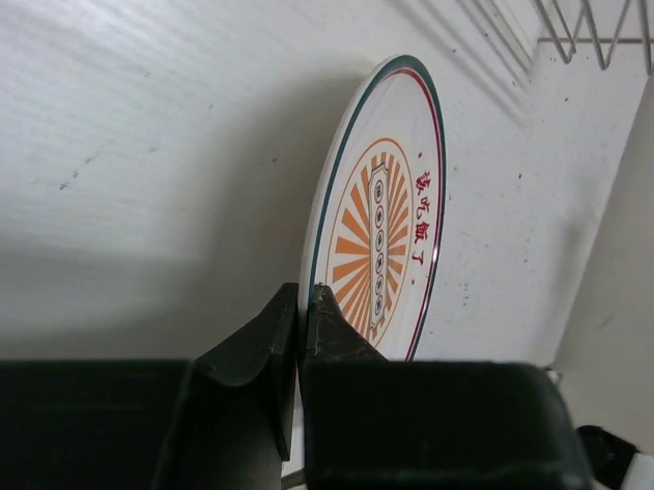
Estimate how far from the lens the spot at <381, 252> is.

It's roughly 21.8 centimetres from the lens.

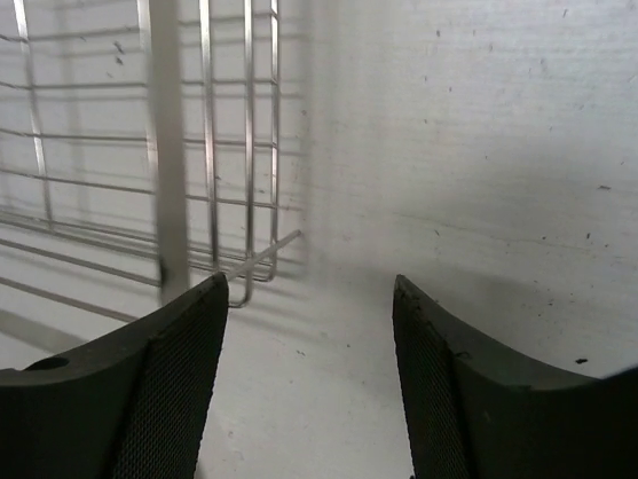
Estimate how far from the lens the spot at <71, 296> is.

It's roughly 37.8 centimetres from the lens.

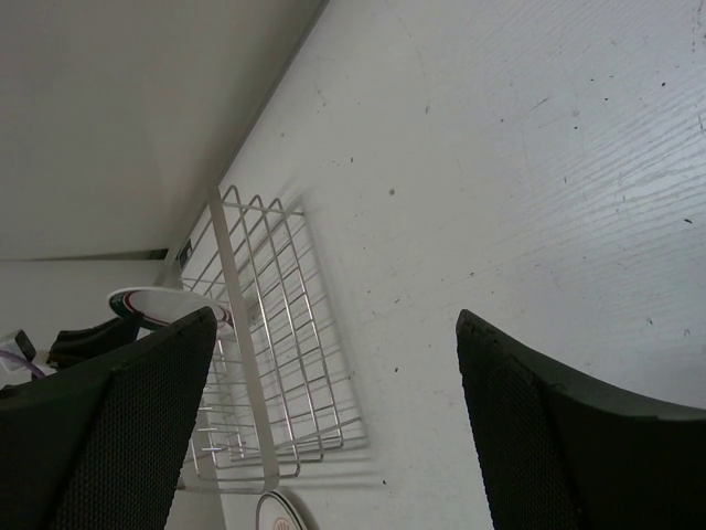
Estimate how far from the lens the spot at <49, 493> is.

It's roughly 6.9 centimetres from the lens.

